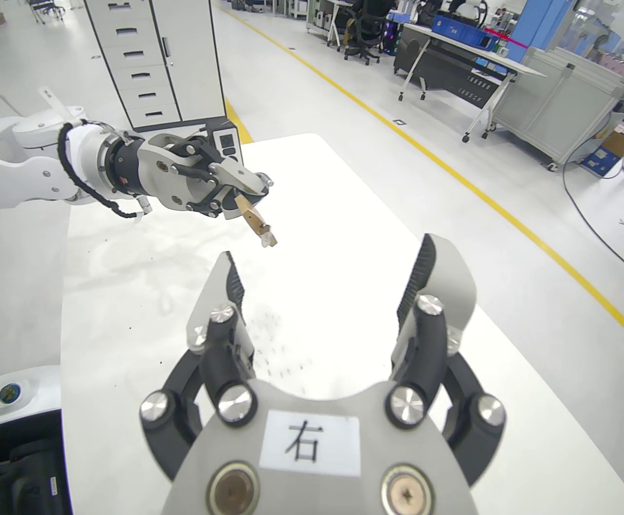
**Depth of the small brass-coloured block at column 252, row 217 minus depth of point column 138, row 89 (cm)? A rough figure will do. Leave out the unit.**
-139

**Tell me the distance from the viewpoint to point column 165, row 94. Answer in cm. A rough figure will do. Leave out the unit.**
169

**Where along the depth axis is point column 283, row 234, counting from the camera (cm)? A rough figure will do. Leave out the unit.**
44

